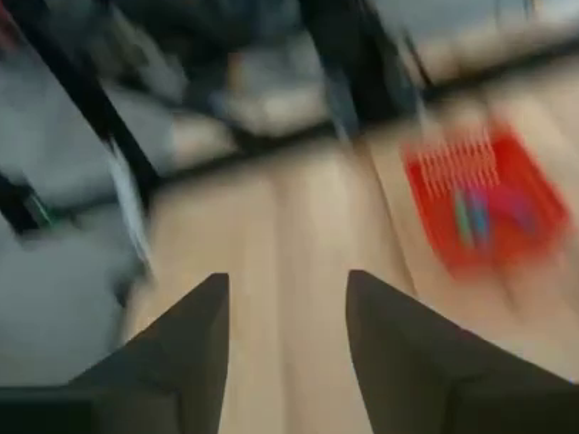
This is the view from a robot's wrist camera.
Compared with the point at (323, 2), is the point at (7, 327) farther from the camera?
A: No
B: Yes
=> B
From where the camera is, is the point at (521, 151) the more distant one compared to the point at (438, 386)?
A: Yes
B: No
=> A
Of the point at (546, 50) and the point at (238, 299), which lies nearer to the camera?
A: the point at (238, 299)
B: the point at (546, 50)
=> A
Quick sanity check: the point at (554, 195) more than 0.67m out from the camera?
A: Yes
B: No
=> B
